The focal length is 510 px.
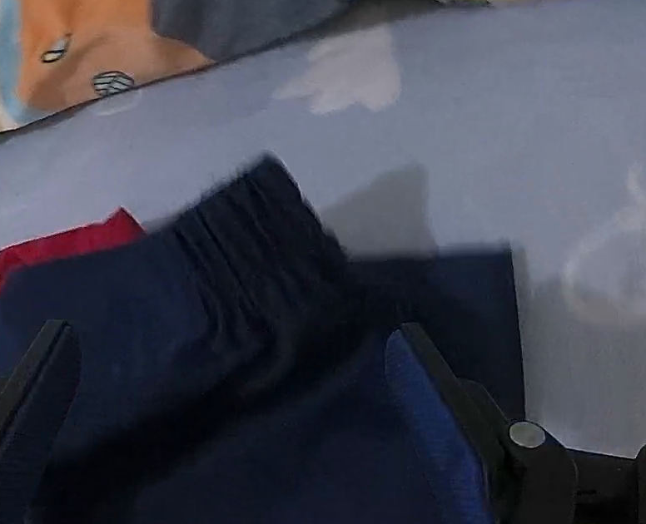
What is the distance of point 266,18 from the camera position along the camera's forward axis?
0.988ft

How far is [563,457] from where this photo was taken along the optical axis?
7.3 centimetres

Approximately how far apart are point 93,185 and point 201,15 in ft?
0.498

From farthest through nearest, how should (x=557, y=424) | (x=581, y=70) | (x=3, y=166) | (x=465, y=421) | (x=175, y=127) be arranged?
(x=3, y=166), (x=175, y=127), (x=581, y=70), (x=557, y=424), (x=465, y=421)

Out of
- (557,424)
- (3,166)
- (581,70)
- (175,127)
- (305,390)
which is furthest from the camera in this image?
(3,166)

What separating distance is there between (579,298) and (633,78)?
0.120m

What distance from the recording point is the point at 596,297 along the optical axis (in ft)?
0.578

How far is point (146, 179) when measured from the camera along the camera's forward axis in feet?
1.089

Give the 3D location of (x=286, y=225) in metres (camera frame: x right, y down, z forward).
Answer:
(-0.014, -0.014, 0.203)

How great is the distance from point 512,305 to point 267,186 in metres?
0.109

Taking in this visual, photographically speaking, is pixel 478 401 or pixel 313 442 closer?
pixel 478 401

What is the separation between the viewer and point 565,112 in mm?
220

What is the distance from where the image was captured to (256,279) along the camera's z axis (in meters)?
0.197

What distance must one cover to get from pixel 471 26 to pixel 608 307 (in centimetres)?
18.9

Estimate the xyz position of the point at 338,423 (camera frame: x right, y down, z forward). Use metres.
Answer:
(0.007, 0.060, 0.183)

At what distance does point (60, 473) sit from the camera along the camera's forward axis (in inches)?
7.50

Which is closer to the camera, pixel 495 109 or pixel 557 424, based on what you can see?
pixel 557 424

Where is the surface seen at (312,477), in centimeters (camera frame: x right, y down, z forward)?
(-0.1, 7.9, 17.6)

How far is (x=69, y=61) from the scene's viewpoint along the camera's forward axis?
1.145 ft

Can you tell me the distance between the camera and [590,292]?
178mm

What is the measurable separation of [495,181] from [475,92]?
6.1 cm

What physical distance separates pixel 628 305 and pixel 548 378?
0.041 meters
